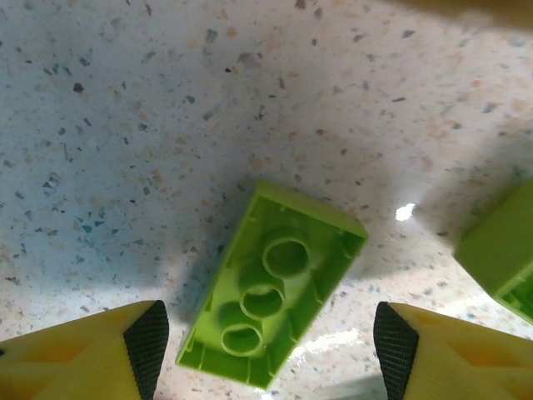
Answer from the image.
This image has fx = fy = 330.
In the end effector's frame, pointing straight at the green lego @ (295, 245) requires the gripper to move up.
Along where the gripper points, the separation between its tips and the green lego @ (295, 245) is 0.008 meters.
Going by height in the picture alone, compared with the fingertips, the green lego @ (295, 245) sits higher.
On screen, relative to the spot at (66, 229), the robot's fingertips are lower.
